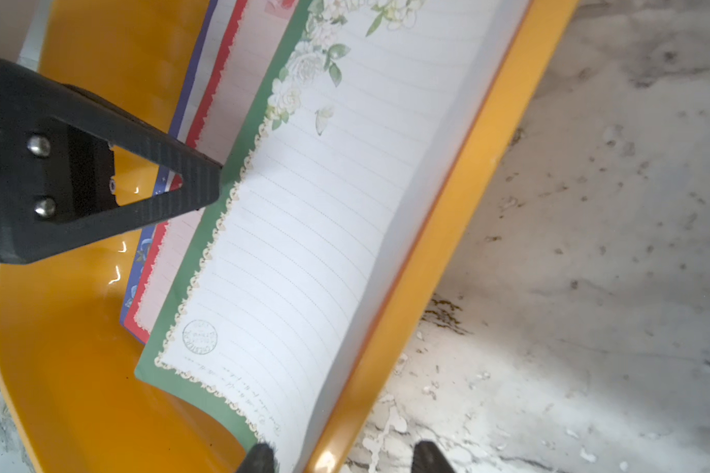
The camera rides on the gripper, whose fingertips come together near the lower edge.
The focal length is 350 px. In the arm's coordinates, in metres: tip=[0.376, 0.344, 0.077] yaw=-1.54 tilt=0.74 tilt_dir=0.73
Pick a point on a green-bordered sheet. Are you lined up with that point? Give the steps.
Green-bordered sheet: pixel (344, 201)
Spot straight below the gripper: (335, 465)
Gap right in the picture ≈ -0.015 m (as if seen from straight overhead; perspective puts the point's pixel right of the landing spot)
Gap up in the picture ≈ 0.078 m
Picture right, in the arm's axes = (cos(yaw), sin(yaw)) = (cos(-1.54), sin(-1.54)) = (0.031, -1.000)
Picture up, in the arm's axes = (-sin(yaw), cos(yaw)) = (1.000, 0.031)
Move = gap right × picture right + gap up × picture up = -0.015 × (0.031, -1.000) + 0.078 × (1.000, 0.031) = (0.078, 0.017) m
Goal = tip + move = (0.376, 0.344) + (0.078, 0.017) = (0.454, 0.361) m
Distance to move = √(0.078² + 0.017²) = 0.080 m
Lined up (within 0.02 m)? 0.080 ≥ 0.02, so no
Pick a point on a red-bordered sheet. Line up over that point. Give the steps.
Red-bordered sheet: pixel (233, 88)
Spot straight below the gripper: (335, 465)
Gap right in the picture ≈ -0.088 m
Gap up in the picture ≈ 0.146 m
Picture right, in the arm's axes = (cos(yaw), sin(yaw)) = (cos(-1.54), sin(-1.54)) = (0.031, -1.000)
Picture up, in the arm's axes = (-sin(yaw), cos(yaw)) = (1.000, 0.031)
Move = gap right × picture right + gap up × picture up = -0.088 × (0.031, -1.000) + 0.146 × (1.000, 0.031) = (0.143, 0.093) m
Goal = tip + move = (0.376, 0.344) + (0.143, 0.093) = (0.519, 0.437) m
Distance to move = √(0.143² + 0.093²) = 0.171 m
Lined up to begin with (within 0.02 m)? 0.171 ≥ 0.02, so no
